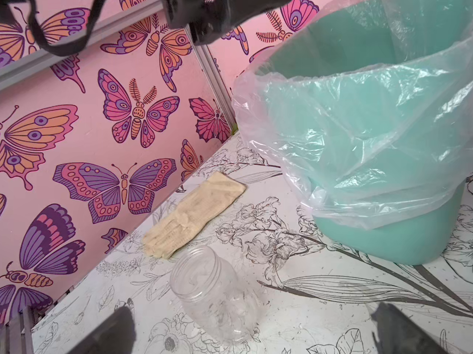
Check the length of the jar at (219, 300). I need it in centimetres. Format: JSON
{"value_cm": 14.4}
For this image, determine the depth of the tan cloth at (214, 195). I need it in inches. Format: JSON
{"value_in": 23.5}
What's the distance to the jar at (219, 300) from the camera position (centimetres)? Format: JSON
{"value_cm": 29.0}
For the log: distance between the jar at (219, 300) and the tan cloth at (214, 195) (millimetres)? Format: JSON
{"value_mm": 328}
